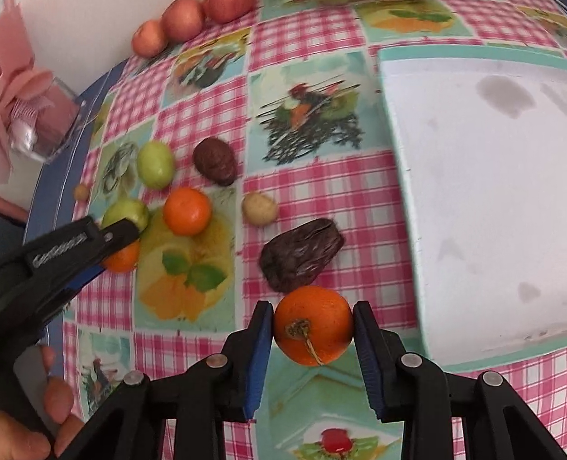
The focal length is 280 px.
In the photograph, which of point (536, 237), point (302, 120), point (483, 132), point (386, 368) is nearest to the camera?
point (386, 368)

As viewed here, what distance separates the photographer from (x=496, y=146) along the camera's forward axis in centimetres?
15.3

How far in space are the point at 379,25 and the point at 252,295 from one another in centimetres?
28.4

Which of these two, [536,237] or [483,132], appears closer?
[536,237]

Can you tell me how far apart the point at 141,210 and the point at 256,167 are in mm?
112

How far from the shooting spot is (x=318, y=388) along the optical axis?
15.5cm

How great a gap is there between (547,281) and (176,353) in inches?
10.98

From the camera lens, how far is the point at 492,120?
0.16 metres

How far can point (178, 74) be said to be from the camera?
11.91 inches

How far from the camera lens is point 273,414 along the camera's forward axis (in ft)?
0.52

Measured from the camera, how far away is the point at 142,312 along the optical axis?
22.1cm

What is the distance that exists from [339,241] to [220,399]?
0.388ft

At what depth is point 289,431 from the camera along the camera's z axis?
15.0 cm

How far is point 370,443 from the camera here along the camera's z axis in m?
0.13

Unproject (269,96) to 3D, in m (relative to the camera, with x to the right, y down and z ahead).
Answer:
(-0.016, -0.125, 0.238)

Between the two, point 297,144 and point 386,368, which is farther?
point 297,144

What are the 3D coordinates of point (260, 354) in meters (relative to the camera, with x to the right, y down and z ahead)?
(-0.008, 0.041, 0.086)
